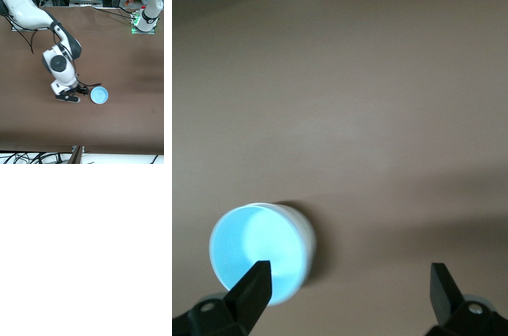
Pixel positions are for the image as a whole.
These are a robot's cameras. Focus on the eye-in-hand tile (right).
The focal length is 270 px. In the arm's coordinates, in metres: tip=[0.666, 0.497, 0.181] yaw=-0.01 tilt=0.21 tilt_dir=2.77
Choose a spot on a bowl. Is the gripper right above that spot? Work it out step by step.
Bowl: at (261, 250)
Spot straight below the gripper: (389, 210)
Error right in the image ≈ -0.170 m
Error up in the image ≈ -0.055 m
Image right, in the arm's axes = (cos(yaw), sin(yaw)) = (cos(-0.01), sin(-0.01)) = (1.000, -0.010)
Image up, in the arm's axes = (-sin(yaw), cos(yaw)) = (0.010, 1.000)
Move = error right × image right + error up × image up = -0.170 × (1.000, -0.010) + (-0.055) × (0.010, 1.000) = (-0.171, -0.053) m
New position = tip + move = (0.666, 0.497) + (-0.171, -0.053) = (0.495, 0.444) m
Distance to move = √((-0.171)² + (-0.053)²) = 0.179 m
Lined up (within 0.02 m)? 0.179 ≥ 0.02, so no
